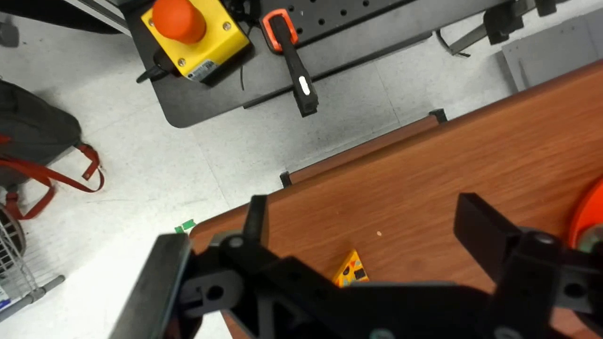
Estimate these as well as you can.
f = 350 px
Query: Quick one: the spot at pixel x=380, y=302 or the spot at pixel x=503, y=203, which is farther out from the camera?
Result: The spot at pixel x=503, y=203, by depth.
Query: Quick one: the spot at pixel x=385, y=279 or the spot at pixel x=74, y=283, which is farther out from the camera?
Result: The spot at pixel x=74, y=283, by depth.
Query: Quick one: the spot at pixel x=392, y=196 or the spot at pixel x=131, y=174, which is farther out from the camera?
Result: The spot at pixel x=131, y=174, by depth.
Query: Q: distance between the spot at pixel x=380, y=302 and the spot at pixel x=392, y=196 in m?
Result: It comes to 0.287 meters.
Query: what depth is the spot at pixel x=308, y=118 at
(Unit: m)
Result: The camera is 1.099 meters from the spot at pixel x=308, y=118.
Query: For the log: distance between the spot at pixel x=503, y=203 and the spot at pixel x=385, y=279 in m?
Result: ~0.146 meters
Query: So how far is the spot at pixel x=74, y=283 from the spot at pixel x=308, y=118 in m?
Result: About 0.992 meters.
